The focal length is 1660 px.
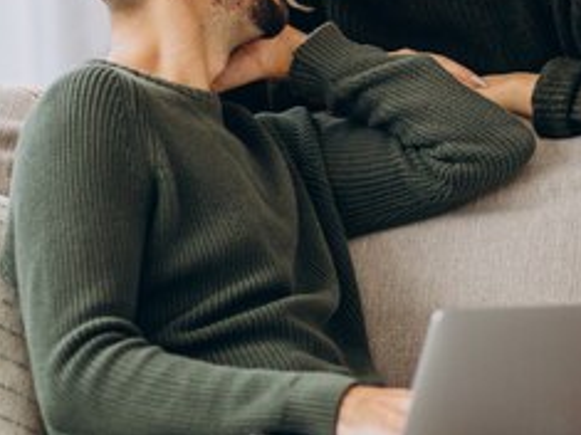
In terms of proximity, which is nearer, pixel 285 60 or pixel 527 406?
pixel 527 406

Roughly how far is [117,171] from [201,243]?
4.6 inches

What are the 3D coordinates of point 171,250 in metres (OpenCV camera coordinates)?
(-0.11, 0.03, 1.61)

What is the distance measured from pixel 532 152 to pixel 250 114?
34 cm

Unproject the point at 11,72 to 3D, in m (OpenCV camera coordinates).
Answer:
(-0.62, -0.32, 3.76)

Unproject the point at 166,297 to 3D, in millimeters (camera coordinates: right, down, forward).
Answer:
(-118, 77, 1608)

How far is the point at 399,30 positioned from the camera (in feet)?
7.14

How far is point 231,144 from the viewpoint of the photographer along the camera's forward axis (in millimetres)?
1753

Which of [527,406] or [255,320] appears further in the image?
[255,320]

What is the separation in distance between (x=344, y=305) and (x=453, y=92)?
29 cm

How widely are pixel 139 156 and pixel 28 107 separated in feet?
1.43

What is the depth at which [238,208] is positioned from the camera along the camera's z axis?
5.47 ft

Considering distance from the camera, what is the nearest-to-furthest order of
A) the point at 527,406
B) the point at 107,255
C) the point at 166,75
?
1. the point at 527,406
2. the point at 107,255
3. the point at 166,75

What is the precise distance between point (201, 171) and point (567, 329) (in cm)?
53

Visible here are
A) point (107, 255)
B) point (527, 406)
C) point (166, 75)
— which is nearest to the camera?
point (527, 406)

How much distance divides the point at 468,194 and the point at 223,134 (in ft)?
1.03

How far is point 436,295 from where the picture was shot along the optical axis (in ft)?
6.13

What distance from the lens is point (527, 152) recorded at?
6.28ft

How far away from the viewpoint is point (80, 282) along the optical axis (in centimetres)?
149

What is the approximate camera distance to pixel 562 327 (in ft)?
4.08

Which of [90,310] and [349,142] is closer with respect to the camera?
[90,310]

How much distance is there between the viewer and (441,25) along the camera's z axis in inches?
84.4

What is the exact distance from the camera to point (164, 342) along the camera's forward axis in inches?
62.3
